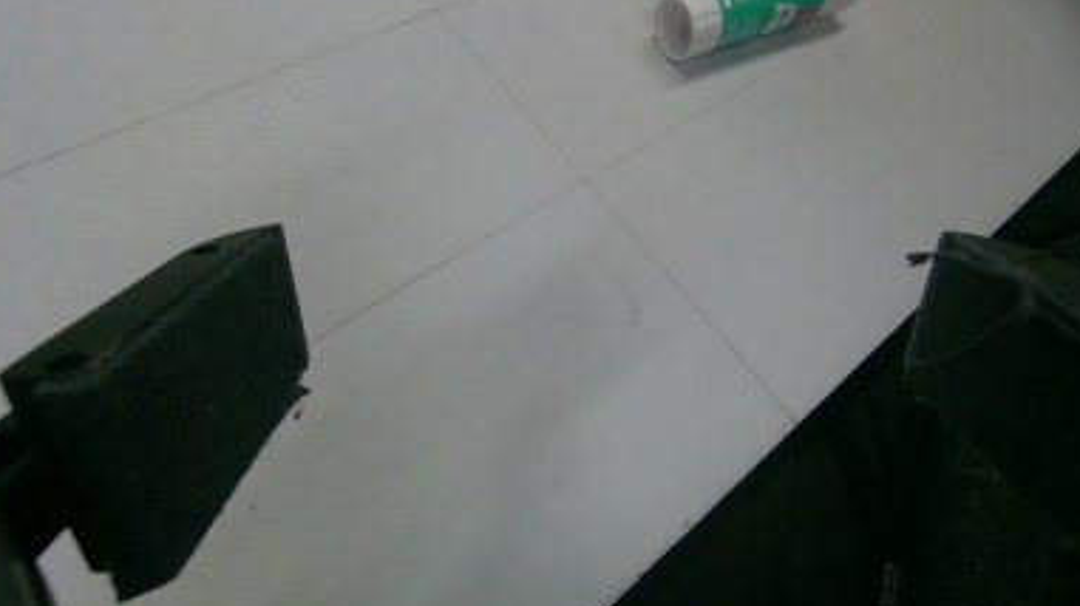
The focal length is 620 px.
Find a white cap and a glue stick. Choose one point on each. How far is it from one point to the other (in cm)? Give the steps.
White cap: at (687, 9), depth ≈ 23.0 cm
Glue stick: at (761, 1), depth ≈ 24.1 cm
Gap across the image ≈ 3.3 cm
Depth gap = 24.1 - 23.0 = 1.1 cm
Total distance = sqrt(gap across the image^2 + depth gap^2) = sqrt(3.3^2 + 1.1^2) = 3.5 cm
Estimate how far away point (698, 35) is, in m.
0.23
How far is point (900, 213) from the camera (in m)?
0.24
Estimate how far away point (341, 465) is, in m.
0.16
